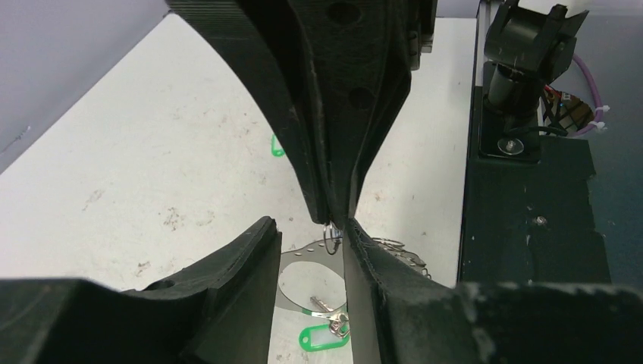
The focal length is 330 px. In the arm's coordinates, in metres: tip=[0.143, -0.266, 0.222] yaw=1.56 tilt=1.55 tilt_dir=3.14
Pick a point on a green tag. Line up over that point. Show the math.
Green tag: pixel (323, 337)
Where the gripper would land: (308, 223)
Error right in the picture: about -0.019 m (as if seen from straight overhead; perspective puts the point's pixel right of the landing spot)
Error up in the picture: about 0.003 m
Picture right, in the arm's axes = (cos(yaw), sin(yaw)) = (cos(1.56), sin(1.56)) = (0.011, 1.000)
Picture up, in the arm's axes = (-sin(yaw), cos(yaw)) = (-1.000, 0.011)
Move = error right * picture right + error up * picture up = -0.019 * (0.011, 1.000) + 0.003 * (-1.000, 0.011) = (-0.003, -0.019) m
Target = tip + move = (0.143, -0.266) + (-0.003, -0.019) = (0.140, -0.285) m
Length of the move = sqrt((-0.003)^2 + (-0.019)^2) = 0.019 m
Lined up before moving (within 0.02 m)? 0.019 < 0.02, so yes
